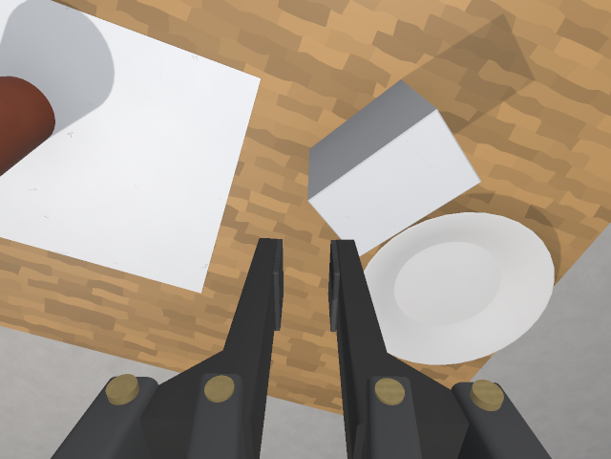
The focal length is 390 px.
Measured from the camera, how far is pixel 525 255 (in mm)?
346

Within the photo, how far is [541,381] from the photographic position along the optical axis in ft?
4.411

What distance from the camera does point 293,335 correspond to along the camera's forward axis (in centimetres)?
42.0

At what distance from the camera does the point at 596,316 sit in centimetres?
119.6

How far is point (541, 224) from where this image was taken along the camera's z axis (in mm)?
346

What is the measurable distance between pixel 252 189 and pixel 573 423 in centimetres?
172.1

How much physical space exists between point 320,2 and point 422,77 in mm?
91

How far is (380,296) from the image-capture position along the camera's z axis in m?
0.377

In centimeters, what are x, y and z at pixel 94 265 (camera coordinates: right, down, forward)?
(-20.8, 3.5, 37.8)

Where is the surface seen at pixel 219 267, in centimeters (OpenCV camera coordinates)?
(-8.4, 3.7, 37.7)

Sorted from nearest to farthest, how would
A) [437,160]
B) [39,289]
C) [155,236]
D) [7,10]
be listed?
[437,160]
[7,10]
[155,236]
[39,289]

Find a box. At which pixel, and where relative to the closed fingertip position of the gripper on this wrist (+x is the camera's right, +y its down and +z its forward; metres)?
[387, 168], offset (0.046, -0.045, 0.109)

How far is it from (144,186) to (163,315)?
0.148 meters

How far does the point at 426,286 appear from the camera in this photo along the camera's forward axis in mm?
378

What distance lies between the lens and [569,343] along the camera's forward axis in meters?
1.254

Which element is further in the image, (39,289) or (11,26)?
(39,289)

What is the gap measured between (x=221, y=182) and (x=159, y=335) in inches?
7.94

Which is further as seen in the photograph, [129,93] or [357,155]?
[129,93]

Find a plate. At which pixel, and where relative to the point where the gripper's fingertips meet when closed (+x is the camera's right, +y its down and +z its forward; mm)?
(458, 287), offset (150, 46, 268)
